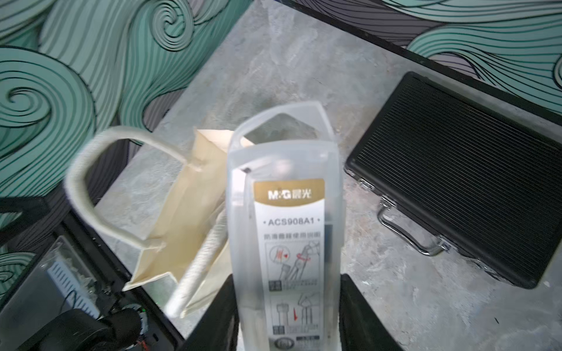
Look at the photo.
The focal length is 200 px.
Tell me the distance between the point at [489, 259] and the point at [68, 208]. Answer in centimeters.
~86.0 cm
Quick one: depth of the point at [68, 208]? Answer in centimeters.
~48.7 cm
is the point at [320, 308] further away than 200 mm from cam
no
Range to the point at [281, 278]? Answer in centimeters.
~8.1 cm
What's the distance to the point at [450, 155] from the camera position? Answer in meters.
~0.328 m
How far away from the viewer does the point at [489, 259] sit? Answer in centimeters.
~28.8 cm
